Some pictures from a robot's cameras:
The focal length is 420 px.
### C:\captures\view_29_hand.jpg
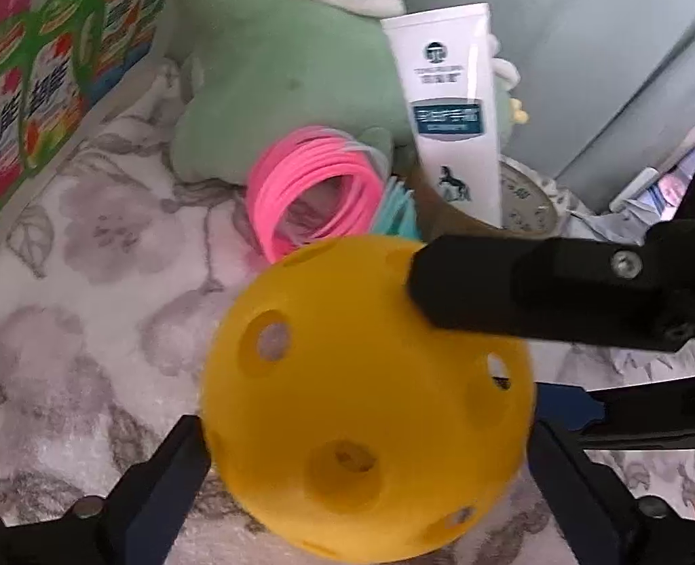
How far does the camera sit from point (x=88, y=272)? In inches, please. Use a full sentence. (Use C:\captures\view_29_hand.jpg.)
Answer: The z-distance from the camera to point (x=88, y=272) is 6.2 inches.
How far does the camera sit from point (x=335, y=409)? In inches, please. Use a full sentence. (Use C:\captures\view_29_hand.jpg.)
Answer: Point (x=335, y=409) appears at a camera distance of 3.4 inches.
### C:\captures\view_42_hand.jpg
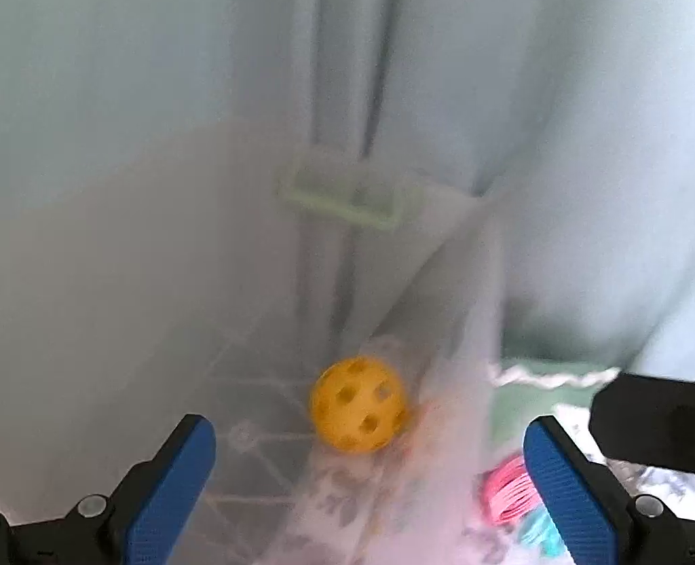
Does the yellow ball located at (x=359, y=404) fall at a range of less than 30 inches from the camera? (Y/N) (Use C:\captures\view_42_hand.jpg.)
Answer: Y
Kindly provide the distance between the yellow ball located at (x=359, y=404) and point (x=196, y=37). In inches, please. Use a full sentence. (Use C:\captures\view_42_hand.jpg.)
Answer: In the real scene, the yellow ball located at (x=359, y=404) and point (x=196, y=37) are separated by 16.0 inches, point to point.
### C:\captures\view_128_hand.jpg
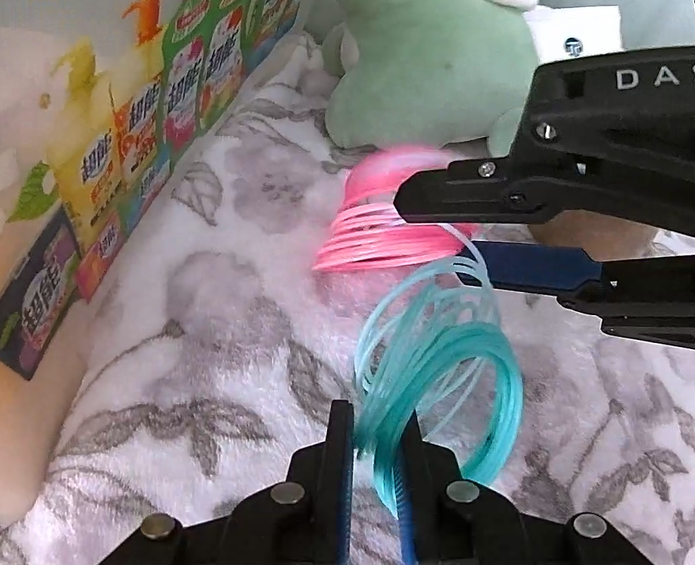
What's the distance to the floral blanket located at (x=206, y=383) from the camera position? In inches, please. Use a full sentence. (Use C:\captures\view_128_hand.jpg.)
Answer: The distance from the camera to the floral blanket located at (x=206, y=383) is 5.6 inches.
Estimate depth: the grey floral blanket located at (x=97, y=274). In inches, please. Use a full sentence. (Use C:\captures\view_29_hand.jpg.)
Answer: The grey floral blanket located at (x=97, y=274) has a depth from the camera of 6.2 inches.
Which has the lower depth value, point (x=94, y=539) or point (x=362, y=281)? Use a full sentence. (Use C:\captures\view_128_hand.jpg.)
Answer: Out of point (x=94, y=539) and point (x=362, y=281), closest to the camera is point (x=94, y=539).
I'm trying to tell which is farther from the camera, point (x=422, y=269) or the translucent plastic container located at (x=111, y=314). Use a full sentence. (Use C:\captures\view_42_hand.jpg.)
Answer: Of the two, point (x=422, y=269) and the translucent plastic container located at (x=111, y=314), the farther is point (x=422, y=269).
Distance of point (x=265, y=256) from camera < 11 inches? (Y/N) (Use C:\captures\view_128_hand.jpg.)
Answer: Y
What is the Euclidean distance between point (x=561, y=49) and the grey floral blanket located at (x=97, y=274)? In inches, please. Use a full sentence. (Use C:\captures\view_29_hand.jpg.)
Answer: The distance from point (x=561, y=49) to the grey floral blanket located at (x=97, y=274) is 14.0 inches.
